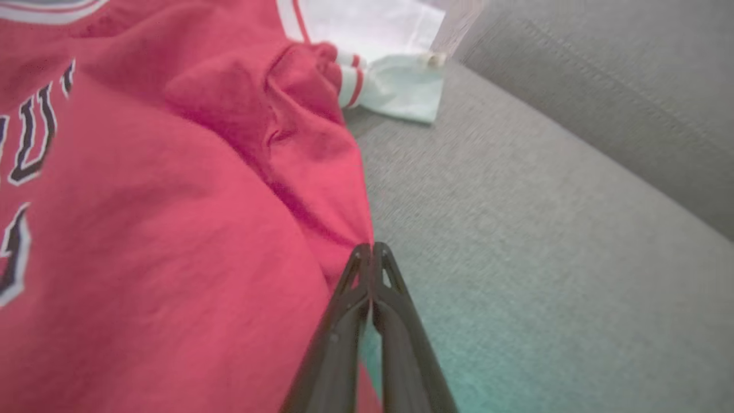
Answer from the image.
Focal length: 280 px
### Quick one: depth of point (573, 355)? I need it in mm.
119

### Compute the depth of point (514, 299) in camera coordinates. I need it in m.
0.127

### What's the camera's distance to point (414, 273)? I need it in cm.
13.0

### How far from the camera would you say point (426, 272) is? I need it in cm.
13.1

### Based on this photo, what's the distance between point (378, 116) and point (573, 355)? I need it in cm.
15.4

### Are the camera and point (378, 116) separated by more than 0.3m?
no

